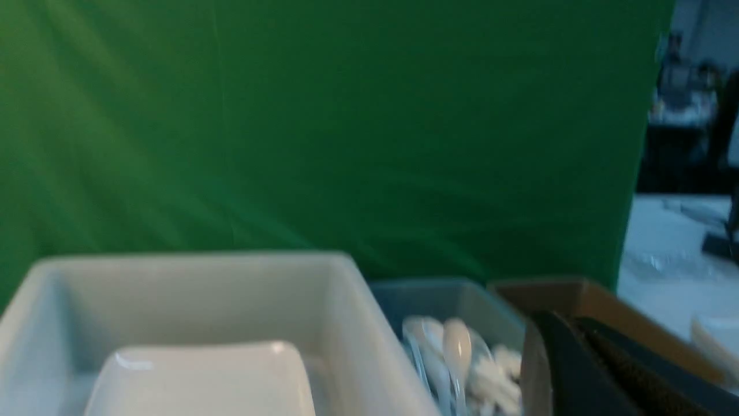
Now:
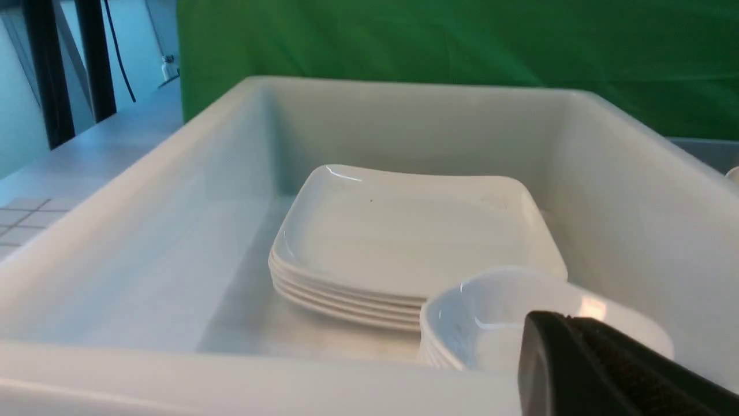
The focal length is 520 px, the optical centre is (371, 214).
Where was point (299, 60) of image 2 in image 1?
[89, 240]
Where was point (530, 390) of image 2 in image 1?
on the gripper
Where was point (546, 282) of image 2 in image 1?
out of view
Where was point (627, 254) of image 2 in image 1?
[368, 409]
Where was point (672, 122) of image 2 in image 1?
[412, 266]
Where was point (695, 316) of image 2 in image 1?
out of view
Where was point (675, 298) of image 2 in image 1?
out of view
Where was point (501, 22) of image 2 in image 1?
[274, 204]
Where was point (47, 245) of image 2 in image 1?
out of view
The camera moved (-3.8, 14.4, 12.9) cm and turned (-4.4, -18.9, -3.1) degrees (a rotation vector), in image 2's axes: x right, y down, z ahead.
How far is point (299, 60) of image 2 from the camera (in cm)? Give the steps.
In image 1: (89, 240)
Lens distortion: small
Without the rotation = (89, 240) rotated by (4.4, 18.9, 3.1) degrees = (283, 190)
Shift in y = 190 − 60 = 130 px
Pixels from centre = 190 − 214 = -24 px
Depth = (focal length × move down − pixels from centre × move ahead) / shift = (520 × 14.4 − (-24) × 12.9) / 130 = (7488 − (-309.6)) / 130 = 7797.6 / 130 = 60.0 cm
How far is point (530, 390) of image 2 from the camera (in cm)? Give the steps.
In image 1: it moves with the camera, so can't triangulate
Estimated depth ≈ 10.7 cm
